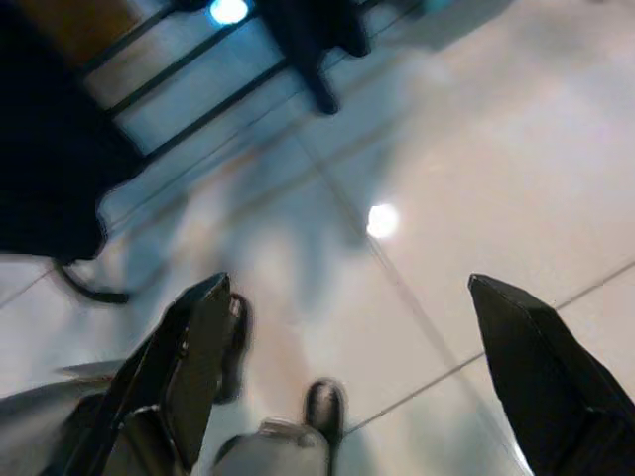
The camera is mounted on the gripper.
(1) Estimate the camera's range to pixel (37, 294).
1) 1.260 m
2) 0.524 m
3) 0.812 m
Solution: 3
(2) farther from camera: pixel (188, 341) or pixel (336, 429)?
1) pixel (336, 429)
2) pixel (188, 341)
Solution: 1
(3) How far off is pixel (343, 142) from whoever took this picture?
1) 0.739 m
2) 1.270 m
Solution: 1
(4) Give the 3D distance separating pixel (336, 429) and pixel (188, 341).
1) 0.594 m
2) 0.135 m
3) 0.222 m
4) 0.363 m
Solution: 1
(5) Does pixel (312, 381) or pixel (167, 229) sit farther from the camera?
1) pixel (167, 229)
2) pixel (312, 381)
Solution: 1
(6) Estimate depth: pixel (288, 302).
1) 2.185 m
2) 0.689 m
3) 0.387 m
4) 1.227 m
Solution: 2
